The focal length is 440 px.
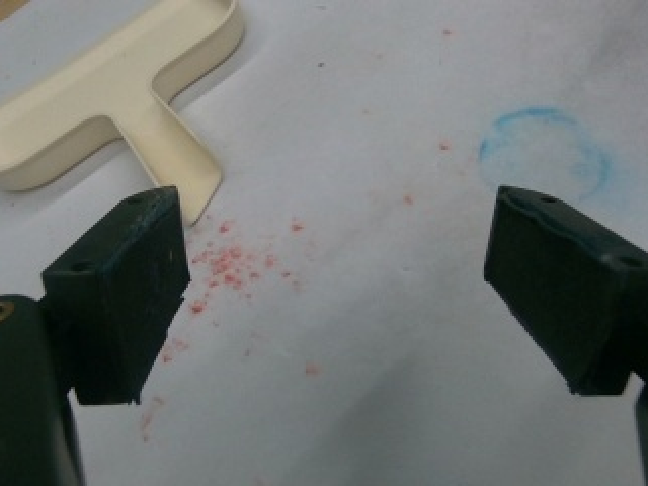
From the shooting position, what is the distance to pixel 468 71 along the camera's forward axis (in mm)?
200

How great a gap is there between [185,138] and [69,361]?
6.29 inches

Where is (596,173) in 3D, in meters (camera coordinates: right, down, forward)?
(0.099, -0.025, 0.162)

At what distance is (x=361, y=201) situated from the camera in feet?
0.587

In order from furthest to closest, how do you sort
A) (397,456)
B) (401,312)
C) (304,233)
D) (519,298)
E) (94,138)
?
(94,138)
(304,233)
(401,312)
(397,456)
(519,298)

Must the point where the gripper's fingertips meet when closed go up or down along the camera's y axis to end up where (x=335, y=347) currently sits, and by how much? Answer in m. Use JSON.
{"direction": "down", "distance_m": 0.041}

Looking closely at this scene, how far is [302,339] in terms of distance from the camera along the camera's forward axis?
0.512 feet

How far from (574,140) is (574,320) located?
114 millimetres

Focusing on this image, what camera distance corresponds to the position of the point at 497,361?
138 mm

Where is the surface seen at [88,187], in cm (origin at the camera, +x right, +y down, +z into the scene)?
(-12.0, -2.8, 22.0)

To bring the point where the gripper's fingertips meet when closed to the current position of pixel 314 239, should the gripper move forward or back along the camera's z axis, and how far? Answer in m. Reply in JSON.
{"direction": "forward", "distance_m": 0.067}

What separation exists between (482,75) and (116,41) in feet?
0.758

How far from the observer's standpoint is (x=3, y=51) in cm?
31.3

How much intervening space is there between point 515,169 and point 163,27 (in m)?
0.233

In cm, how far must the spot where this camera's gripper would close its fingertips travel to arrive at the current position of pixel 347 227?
6.7

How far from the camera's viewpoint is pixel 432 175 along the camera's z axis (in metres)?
0.177

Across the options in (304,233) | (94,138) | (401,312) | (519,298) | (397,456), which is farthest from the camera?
(94,138)

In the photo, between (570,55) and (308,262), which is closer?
(308,262)

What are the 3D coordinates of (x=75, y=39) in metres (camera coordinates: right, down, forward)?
(-0.171, -0.141, 0.298)

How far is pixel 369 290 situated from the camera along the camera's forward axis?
15.9 centimetres

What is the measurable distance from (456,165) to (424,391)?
90 millimetres

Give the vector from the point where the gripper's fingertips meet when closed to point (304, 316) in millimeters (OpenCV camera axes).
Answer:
(-9, 31, 52)

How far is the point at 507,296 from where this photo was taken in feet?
0.343

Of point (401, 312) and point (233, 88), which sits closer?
point (401, 312)

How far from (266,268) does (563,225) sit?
4.42 inches

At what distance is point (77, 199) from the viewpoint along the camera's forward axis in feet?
0.715
